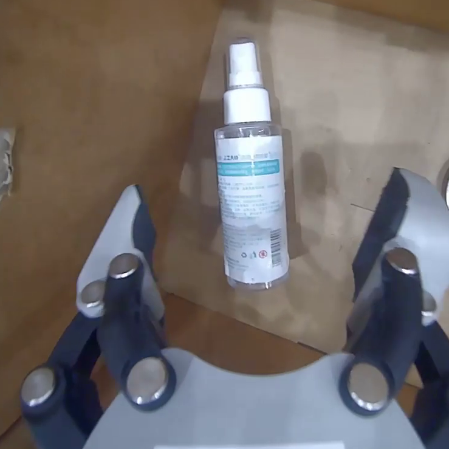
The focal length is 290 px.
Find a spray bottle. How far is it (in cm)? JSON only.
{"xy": [249, 144], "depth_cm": 15.2}
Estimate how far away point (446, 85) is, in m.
0.158
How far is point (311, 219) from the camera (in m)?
0.187
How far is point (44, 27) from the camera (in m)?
0.082
